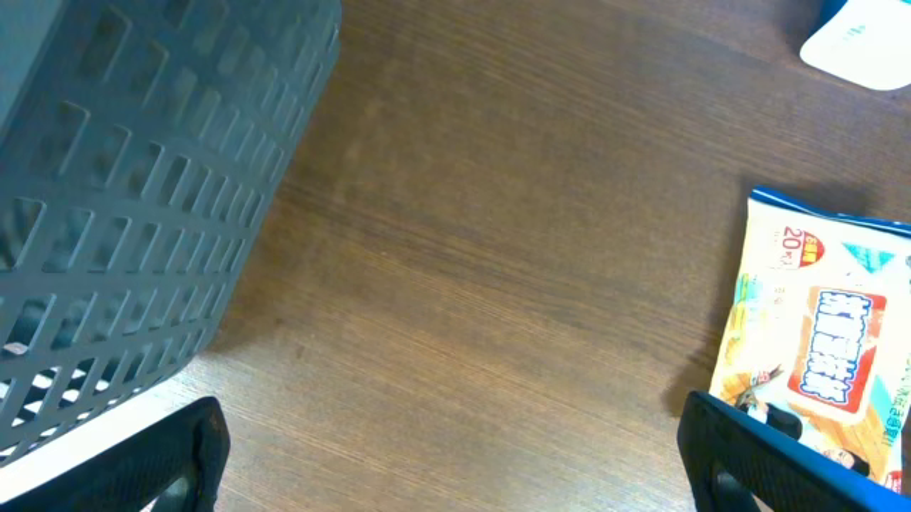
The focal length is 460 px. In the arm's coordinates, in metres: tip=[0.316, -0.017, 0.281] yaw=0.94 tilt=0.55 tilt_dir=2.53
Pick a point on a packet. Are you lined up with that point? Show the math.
Packet: at (814, 356)
Where the gripper would land: (457, 330)
Error right in the picture ≈ 0.278 m
Error up in the picture ≈ -0.016 m
Picture right, in the arm's axes = (cos(yaw), sin(yaw)) = (cos(0.94), sin(0.94)) = (0.590, 0.808)
Picture up, in the arm's axes = (-sin(yaw), cos(yaw)) = (-0.808, 0.590)
Move = error right × picture right + error up × picture up = 0.278 × (0.590, 0.808) + (-0.016) × (-0.808, 0.590) = (0.177, 0.215) m
Target = tip + move = (0.316, -0.017) + (0.177, 0.215) = (0.493, 0.198) m
Distance to move = √(0.177² + 0.215²) = 0.278 m
Lined up (within 0.02 m)? 0.278 ≥ 0.02, so no
